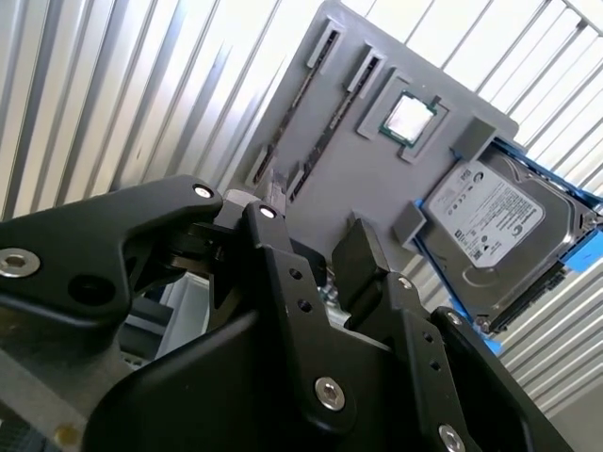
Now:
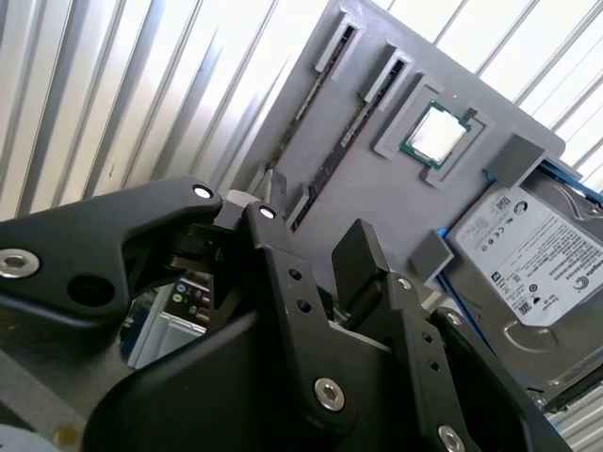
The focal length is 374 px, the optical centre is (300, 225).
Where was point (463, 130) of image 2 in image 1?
[430, 114]
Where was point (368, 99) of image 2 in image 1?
[351, 89]
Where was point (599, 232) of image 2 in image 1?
[532, 190]
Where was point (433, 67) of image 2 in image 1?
[404, 62]
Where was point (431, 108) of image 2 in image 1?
[404, 96]
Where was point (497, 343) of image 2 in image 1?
[457, 284]
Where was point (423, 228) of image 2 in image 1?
[402, 200]
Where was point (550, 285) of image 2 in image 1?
[496, 235]
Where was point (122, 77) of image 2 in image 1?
[149, 74]
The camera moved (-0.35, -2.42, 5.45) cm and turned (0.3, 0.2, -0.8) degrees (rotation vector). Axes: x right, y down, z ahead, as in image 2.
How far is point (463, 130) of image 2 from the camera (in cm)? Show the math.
In image 1: (430, 114)
Lens distortion: small
Corrected for the turn = (430, 114) rotated by (-0.3, -0.2, 0.8) degrees = (430, 118)
Shift in x = 430 - 463 = -33 px
Pixels from centre = 430 - 300 = 130 px
Depth = (focal length * move right - pixels from centre * move ahead) / shift = (374 * (-0.35) - 130 * 5.45) / (-33) = (-130.9 - 708.5) / (-33) = -839.4 / (-33) = 25.4 cm
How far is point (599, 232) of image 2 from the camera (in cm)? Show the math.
In image 1: (532, 190)
Lens distortion: small
Corrected for the turn = (532, 190) rotated by (-0.3, -0.2, 0.8) degrees = (531, 195)
Shift in x = 531 - 599 = -68 px
Pixels from centre = 531 - 300 = 231 px
Depth = (focal length * move right - pixels from centre * move ahead) / shift = (374 * (-0.35) - 231 * 5.45) / (-68) = (-130.9 - 1258.95) / (-68) = -1389.85 / (-68) = 20.4 cm
